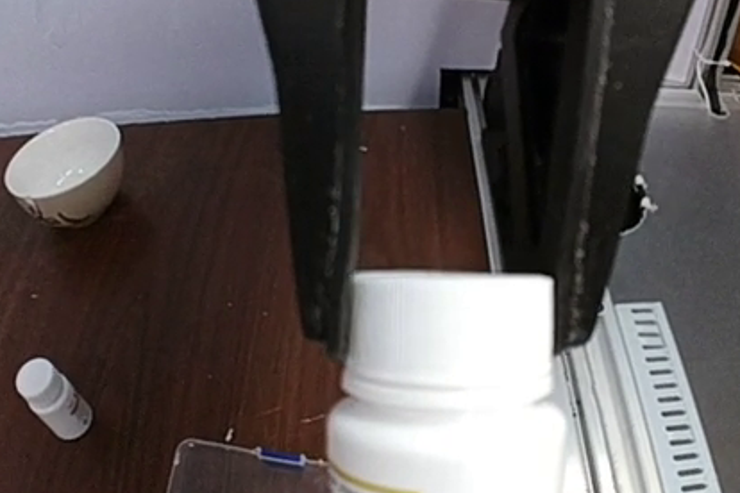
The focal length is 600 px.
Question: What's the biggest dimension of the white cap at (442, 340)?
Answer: approx. 1.0 inches

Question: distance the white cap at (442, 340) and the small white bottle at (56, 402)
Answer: approx. 14.4 inches

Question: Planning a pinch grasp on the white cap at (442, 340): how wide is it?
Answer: approx. 0.6 inches

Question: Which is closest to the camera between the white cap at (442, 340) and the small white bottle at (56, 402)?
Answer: the white cap

